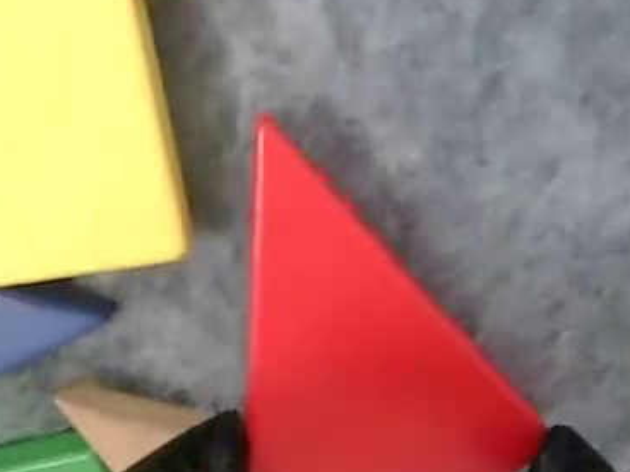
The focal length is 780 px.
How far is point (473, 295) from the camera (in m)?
0.122
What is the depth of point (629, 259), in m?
0.117
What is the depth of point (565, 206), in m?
0.114
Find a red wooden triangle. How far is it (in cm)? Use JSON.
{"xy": [384, 421], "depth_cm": 11.7}
